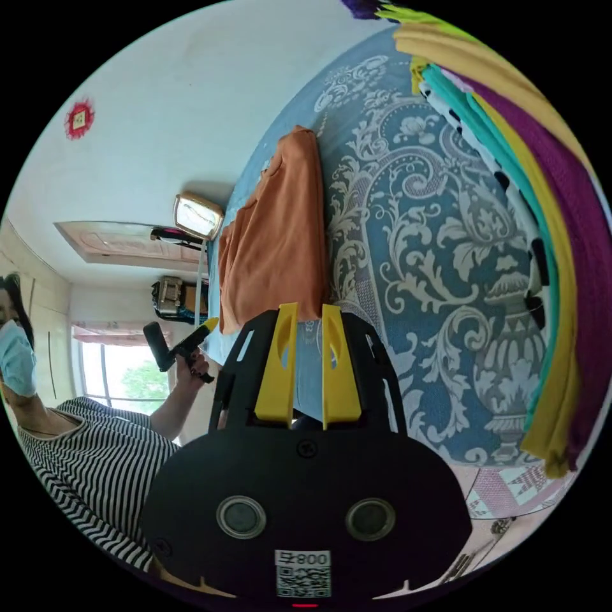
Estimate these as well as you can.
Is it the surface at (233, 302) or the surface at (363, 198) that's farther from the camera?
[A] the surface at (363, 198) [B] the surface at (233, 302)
B
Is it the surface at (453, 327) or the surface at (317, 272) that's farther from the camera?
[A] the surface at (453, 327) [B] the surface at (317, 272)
B
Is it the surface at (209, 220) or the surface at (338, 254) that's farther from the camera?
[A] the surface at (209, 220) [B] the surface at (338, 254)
A
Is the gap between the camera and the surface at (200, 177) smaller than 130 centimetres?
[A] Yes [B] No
A
